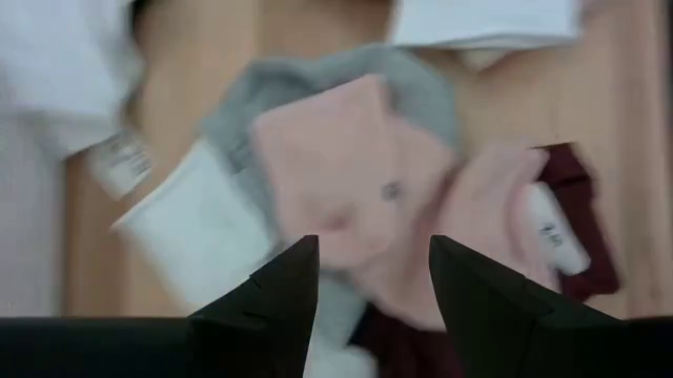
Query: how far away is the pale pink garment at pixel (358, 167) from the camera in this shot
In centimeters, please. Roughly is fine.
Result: roughly 16 cm
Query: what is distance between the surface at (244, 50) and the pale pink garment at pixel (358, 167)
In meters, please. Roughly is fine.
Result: roughly 0.13 m
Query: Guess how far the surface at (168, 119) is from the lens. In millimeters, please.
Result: roughly 235 mm
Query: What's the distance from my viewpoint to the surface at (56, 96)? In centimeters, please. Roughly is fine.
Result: roughly 21 cm
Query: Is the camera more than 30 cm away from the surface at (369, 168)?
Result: no
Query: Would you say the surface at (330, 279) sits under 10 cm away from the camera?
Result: no
